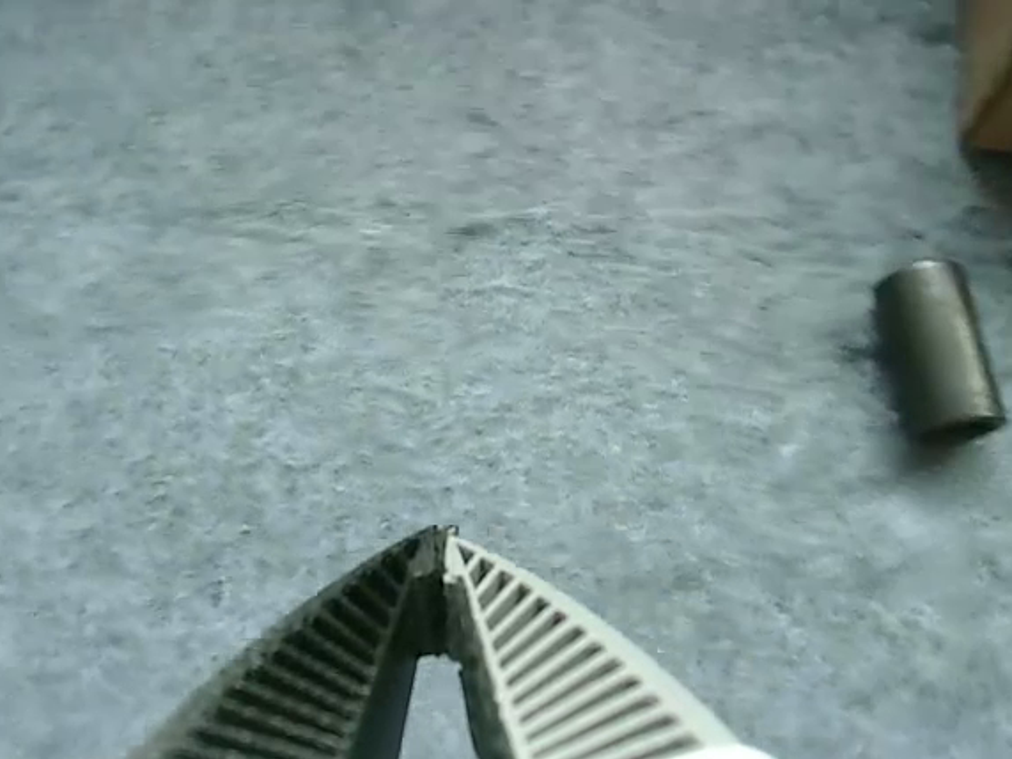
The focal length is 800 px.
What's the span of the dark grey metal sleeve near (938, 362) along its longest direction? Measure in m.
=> about 0.037 m
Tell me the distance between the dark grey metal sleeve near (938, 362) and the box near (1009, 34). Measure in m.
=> about 0.069 m
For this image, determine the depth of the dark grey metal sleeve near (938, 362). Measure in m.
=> about 0.158 m
